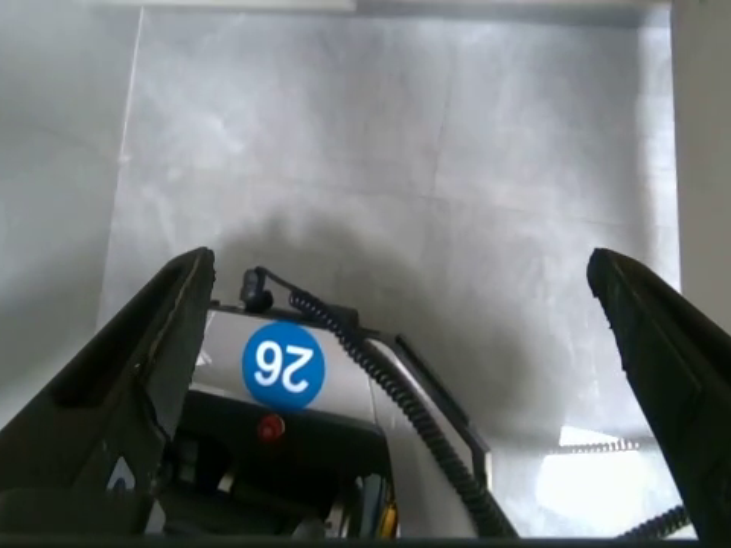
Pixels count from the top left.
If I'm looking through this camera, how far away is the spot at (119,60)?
81.4 centimeters

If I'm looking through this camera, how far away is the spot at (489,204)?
72.5 centimeters

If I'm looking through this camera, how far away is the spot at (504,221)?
71.8 centimeters

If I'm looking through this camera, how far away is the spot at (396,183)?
76.1 centimeters

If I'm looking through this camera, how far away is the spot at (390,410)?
48.6 centimeters

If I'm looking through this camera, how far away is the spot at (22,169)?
70.4 centimeters

